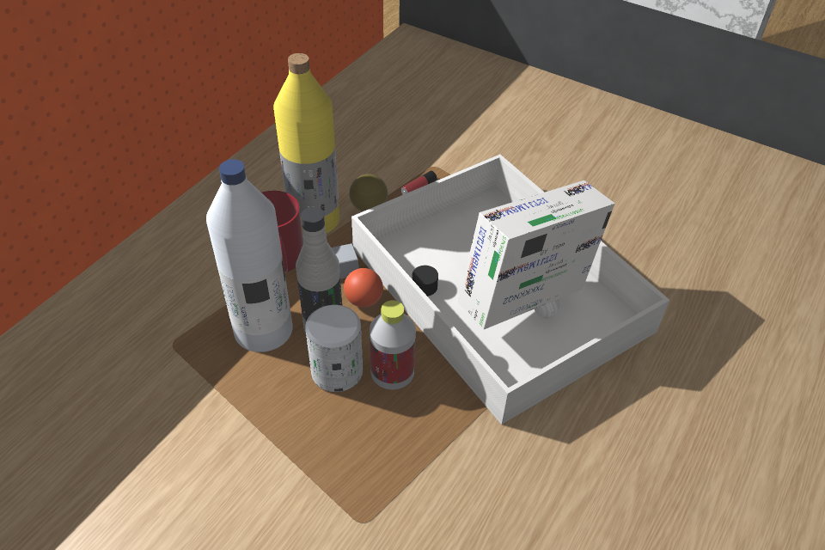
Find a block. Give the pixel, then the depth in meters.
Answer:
(346, 259), 1.198 meters

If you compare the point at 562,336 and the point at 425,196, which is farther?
the point at 425,196

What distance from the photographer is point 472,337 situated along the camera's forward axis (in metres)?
1.140

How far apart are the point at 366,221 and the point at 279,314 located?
235 mm

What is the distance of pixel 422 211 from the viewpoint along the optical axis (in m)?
1.295

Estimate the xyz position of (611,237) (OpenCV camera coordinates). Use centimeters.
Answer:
(34.0, -6.4, 129.9)

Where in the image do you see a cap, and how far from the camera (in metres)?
(426, 278), 1.181 metres

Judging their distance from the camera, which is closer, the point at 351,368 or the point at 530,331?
the point at 351,368

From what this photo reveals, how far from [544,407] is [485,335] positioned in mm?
145

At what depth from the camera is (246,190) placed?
93.5 cm

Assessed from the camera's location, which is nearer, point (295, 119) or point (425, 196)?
point (295, 119)

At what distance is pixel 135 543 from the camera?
3.015ft

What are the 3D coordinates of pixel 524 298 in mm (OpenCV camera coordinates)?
(160, 34, 1084)

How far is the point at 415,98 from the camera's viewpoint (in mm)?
1570

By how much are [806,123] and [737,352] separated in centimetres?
54.5

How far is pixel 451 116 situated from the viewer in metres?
1.529

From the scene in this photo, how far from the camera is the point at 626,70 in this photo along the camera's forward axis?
1544 mm

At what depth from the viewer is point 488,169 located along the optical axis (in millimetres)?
1326

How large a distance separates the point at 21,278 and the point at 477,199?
765 millimetres
